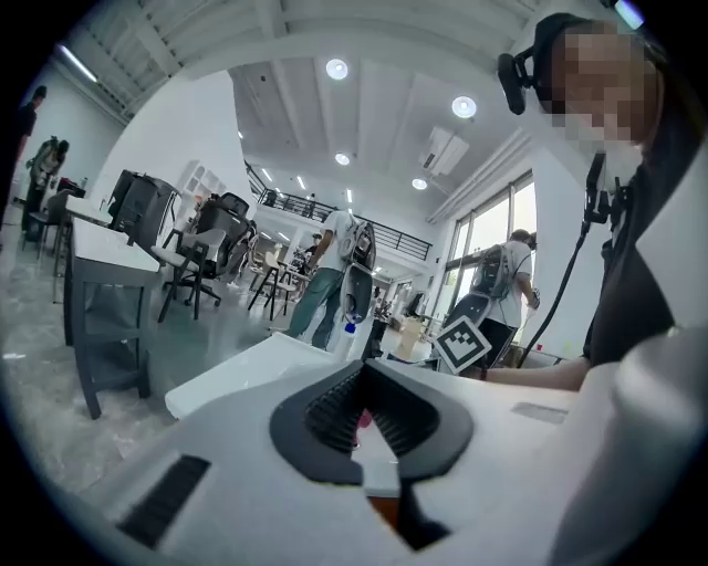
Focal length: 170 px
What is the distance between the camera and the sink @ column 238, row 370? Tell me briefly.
Approximately 0.3 m.
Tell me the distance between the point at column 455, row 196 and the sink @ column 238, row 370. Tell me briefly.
6.0 m or so.
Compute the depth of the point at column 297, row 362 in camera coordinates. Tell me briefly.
0.4 m or so.
